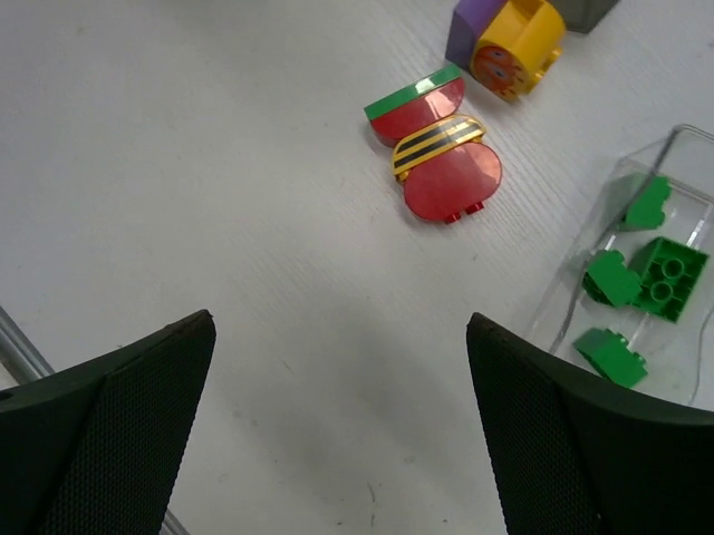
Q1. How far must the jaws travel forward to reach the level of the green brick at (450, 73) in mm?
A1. approximately 188mm

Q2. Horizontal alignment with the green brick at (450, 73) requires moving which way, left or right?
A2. right

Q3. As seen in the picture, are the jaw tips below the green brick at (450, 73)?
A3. yes

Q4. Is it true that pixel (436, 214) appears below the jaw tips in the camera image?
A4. no

